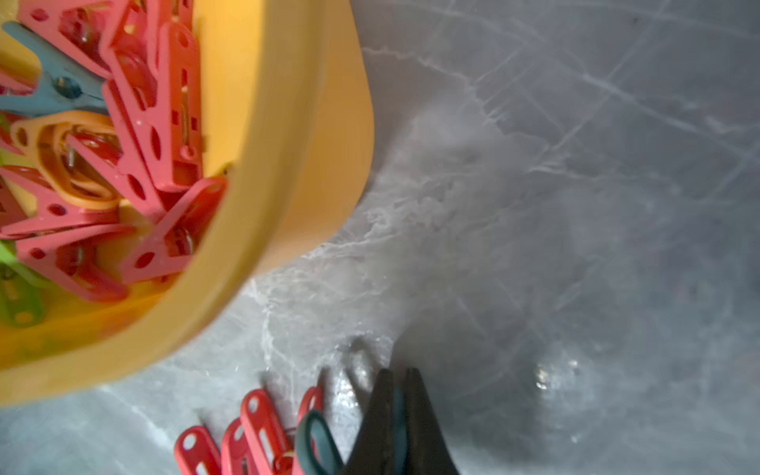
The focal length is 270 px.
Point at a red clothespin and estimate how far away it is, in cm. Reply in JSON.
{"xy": [75, 264], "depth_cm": 11.1}
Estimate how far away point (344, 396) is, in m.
0.103
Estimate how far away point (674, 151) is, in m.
0.077
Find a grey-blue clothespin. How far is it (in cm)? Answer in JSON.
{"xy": [75, 96], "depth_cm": 10.4}
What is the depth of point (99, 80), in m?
0.103
